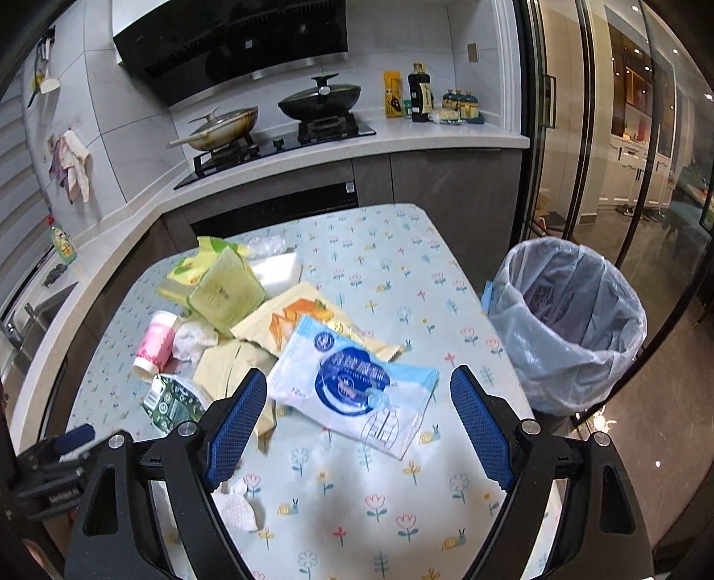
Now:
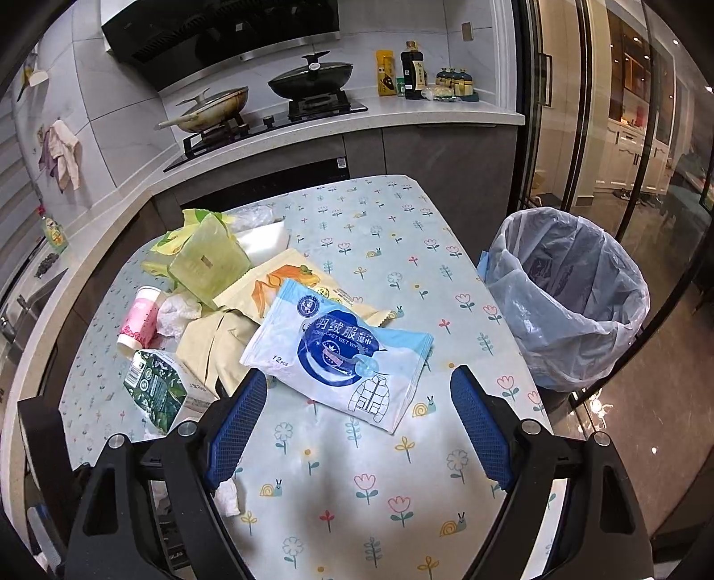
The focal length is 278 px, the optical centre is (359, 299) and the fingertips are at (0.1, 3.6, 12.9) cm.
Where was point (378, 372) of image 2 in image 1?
[389, 404]
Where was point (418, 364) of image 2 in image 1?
[425, 396]
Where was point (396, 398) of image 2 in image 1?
[404, 428]
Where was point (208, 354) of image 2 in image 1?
[227, 382]
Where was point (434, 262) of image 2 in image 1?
[441, 296]
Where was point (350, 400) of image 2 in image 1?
[363, 429]
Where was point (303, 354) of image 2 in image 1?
[320, 387]
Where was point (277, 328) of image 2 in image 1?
[295, 361]
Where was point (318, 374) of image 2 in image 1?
[333, 405]
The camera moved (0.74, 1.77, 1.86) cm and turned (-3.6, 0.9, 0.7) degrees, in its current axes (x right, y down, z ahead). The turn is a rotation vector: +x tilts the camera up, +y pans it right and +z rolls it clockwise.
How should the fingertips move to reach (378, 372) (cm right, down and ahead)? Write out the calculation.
Same point in image 1: (389, 404)
Lens distortion: too large to triangulate
Depth: about 20.0 cm
Right of the camera: about 1.4 cm
Down from the camera: about 5.4 cm
From the fingertips = (right, down, depth) - fingertips = (1.4, 5.4, 20.0) - (0.1, 3.6, 12.9) = (1.3, 1.8, 7.1) cm
Would the fingertips close on that exact spot? no
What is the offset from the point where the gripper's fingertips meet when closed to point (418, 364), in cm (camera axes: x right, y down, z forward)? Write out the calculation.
Same point in image 1: (425, 396)
Lens distortion: too large to triangulate
Depth: about 21.2 cm
Right of the camera: about 4.7 cm
Down from the camera: about 5.1 cm
From the fingertips = (right, down, depth) - fingertips = (4.7, 5.1, 21.2) - (0.1, 3.6, 12.9) = (4.6, 1.5, 8.3) cm
Would the fingertips close on that exact spot? no
